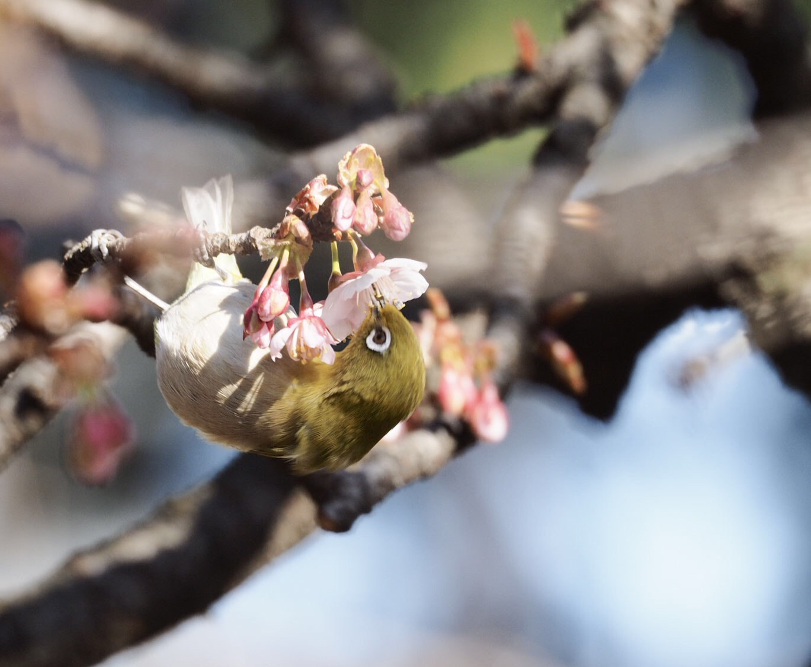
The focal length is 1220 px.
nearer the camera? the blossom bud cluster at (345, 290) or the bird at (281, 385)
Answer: The blossom bud cluster
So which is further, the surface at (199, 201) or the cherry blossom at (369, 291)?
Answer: The surface at (199, 201)
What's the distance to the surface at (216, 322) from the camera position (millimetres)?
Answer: Approximately 306 millimetres
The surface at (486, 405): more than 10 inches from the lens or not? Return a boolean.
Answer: True
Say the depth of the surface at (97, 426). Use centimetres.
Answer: Approximately 43.0 centimetres
